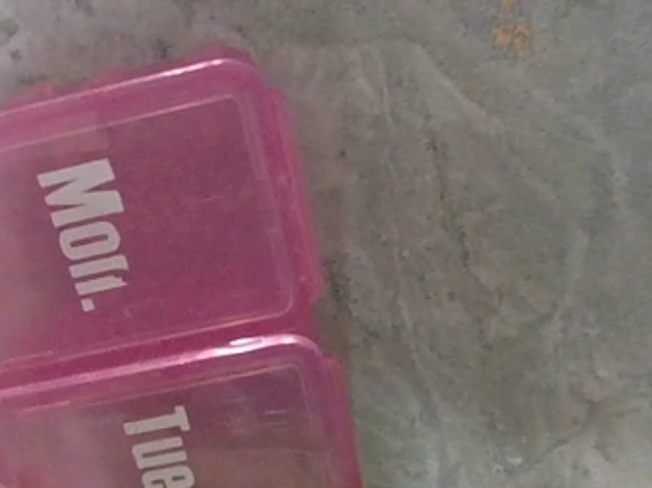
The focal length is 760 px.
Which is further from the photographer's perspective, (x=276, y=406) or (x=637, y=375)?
(x=637, y=375)

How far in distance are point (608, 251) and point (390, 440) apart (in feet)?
0.129

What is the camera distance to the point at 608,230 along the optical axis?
102 mm

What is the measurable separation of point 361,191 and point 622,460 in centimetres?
5.9

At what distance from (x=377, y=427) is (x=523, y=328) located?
0.025m

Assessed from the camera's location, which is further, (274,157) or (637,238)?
(637,238)

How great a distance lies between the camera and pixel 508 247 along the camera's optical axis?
0.102 metres

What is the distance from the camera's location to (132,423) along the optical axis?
80 millimetres

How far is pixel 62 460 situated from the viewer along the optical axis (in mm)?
81

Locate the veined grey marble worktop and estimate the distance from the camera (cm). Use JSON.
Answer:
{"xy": [568, 80], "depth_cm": 9.4}

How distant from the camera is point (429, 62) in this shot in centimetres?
9.1

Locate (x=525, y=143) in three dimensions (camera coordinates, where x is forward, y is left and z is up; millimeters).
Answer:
(96, -24, 12)

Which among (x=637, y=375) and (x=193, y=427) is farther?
(x=637, y=375)

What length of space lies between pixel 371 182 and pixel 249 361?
0.096ft

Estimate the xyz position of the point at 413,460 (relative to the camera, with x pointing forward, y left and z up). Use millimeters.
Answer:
(113, -13, -32)

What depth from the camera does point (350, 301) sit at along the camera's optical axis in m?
0.102

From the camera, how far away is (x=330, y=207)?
0.096 m

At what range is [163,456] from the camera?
8.2 cm
